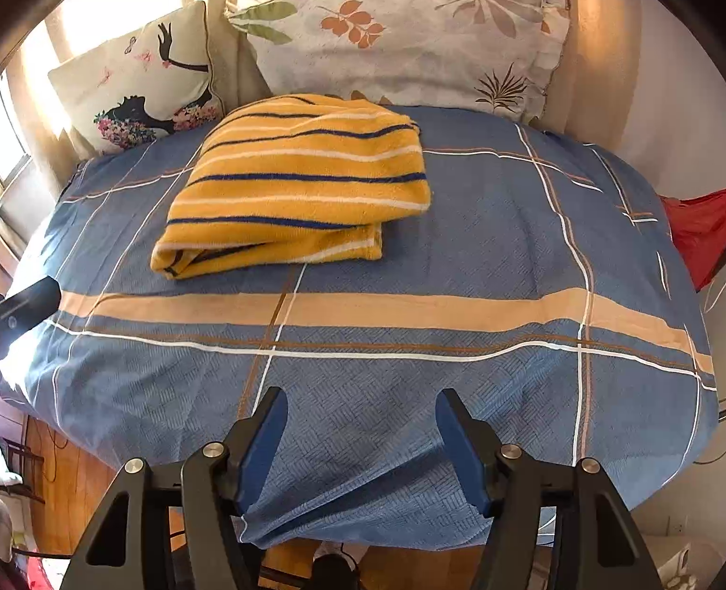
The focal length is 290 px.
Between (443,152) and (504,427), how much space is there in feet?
0.922

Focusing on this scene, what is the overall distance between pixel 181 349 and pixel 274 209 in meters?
0.130

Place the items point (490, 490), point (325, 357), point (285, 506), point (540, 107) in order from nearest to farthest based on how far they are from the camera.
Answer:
point (490, 490) < point (285, 506) < point (325, 357) < point (540, 107)

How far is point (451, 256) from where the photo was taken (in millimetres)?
221

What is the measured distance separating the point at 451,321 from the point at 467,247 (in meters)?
0.069

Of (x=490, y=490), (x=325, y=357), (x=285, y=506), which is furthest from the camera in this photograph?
(x=325, y=357)

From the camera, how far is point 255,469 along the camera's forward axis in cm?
7.0

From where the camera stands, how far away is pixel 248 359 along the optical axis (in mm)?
187

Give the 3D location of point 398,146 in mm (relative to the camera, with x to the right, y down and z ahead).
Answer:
(27, -115, 203)

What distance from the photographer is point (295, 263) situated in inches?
8.96

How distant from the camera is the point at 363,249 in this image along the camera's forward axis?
21.2 cm

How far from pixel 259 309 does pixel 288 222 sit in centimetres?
6.8

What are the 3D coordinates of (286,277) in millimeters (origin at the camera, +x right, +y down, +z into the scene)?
(-60, -14, 222)

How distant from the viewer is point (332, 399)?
0.559 ft

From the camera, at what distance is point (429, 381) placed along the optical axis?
0.172 meters

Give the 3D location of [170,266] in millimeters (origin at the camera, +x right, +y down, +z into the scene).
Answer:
(-161, -27, 206)

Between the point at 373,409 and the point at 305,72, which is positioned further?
the point at 305,72

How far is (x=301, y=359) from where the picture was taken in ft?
0.610

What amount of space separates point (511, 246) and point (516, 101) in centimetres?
29.0

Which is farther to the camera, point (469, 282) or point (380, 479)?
point (469, 282)

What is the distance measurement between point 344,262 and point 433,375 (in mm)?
109

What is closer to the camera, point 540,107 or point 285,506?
point 285,506

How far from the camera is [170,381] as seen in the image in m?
0.181
